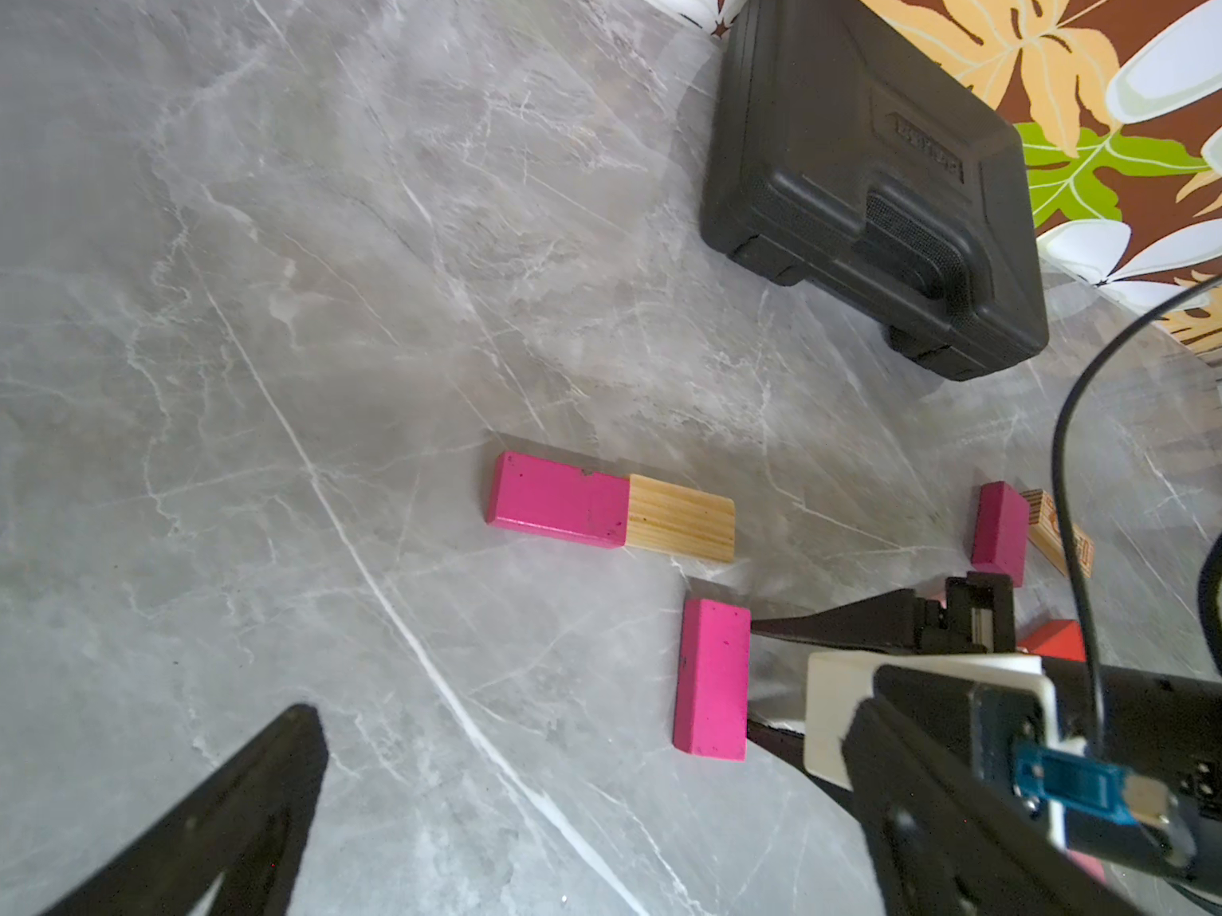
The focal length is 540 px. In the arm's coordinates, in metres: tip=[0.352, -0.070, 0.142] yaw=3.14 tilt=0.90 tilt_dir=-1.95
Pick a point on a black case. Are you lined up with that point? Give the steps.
Black case: at (865, 190)
Spot straight below the gripper: (440, 683)
Error right in the image ≈ 0.196 m
Error up in the image ≈ 0.230 m
Image right, in the arm's axes = (cos(yaw), sin(yaw)) = (cos(3.14), sin(3.14)) = (-1.000, 0.002)
Image up, in the arm's axes = (-sin(yaw), cos(yaw)) = (-0.002, -1.000)
Move = error right · image right + error up · image up = 0.196 · (-1.000, 0.002) + 0.230 · (-0.002, -1.000) = (-0.196, -0.230) m
Goal = tip + move = (0.352, -0.070) + (-0.196, -0.230) = (0.156, -0.300) m
Distance to move = √((-0.196)² + (-0.230)²) = 0.302 m
Lined up (within 0.02 m)? 0.302 ≥ 0.02, so no
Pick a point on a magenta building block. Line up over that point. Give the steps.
Magenta building block: at (1003, 505)
Spot straight below the gripper: (440, 683)
Error right in the image ≈ 0.357 m
Error up in the image ≈ 0.092 m
Image right, in the arm's axes = (cos(yaw), sin(yaw)) = (cos(3.14), sin(3.14)) = (-1.000, 0.002)
Image up, in the arm's axes = (-sin(yaw), cos(yaw)) = (-0.002, -1.000)
Move = error right · image right + error up · image up = 0.357 · (-1.000, 0.002) + 0.092 · (-0.002, -1.000) = (-0.357, -0.091) m
Goal = tip + move = (0.352, -0.070) + (-0.357, -0.091) = (-0.005, -0.161) m
Distance to move = √((-0.357)² + (-0.091)²) = 0.368 m
Lined up before the move (within 0.02 m)? 0.368 ≥ 0.02, so no
